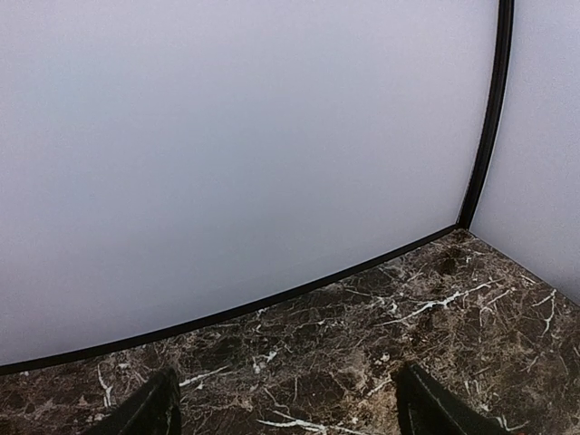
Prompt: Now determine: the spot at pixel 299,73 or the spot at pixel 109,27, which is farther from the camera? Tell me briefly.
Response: That would be the spot at pixel 299,73.

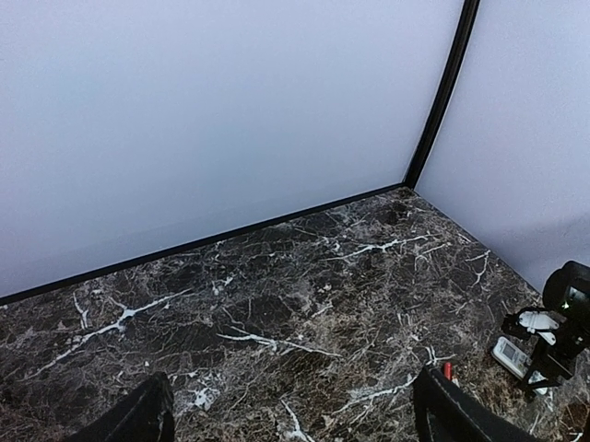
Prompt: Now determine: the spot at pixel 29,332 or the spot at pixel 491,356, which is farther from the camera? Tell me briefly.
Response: That would be the spot at pixel 491,356.

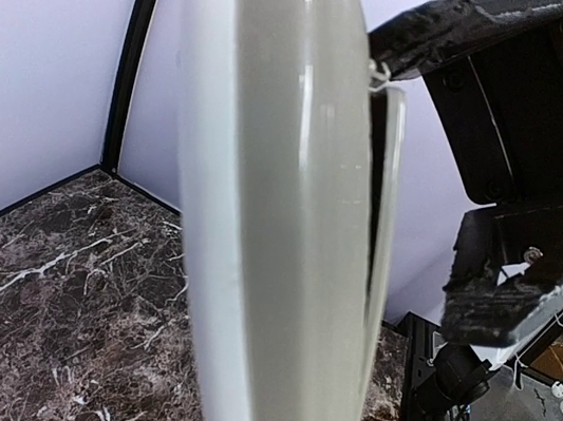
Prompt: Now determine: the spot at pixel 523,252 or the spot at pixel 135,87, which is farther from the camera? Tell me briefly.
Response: That would be the spot at pixel 135,87.

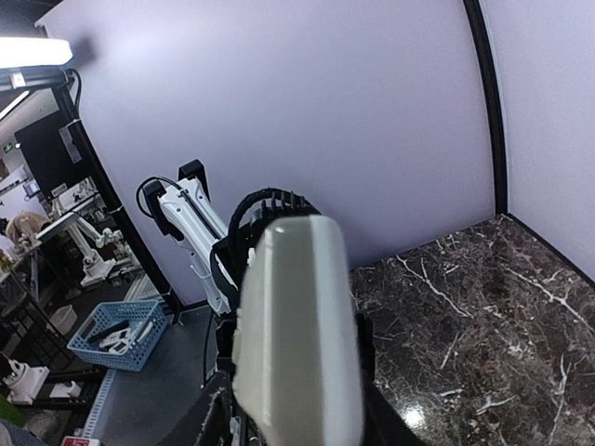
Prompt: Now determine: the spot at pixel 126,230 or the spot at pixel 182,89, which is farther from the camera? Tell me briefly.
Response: That would be the spot at pixel 126,230.

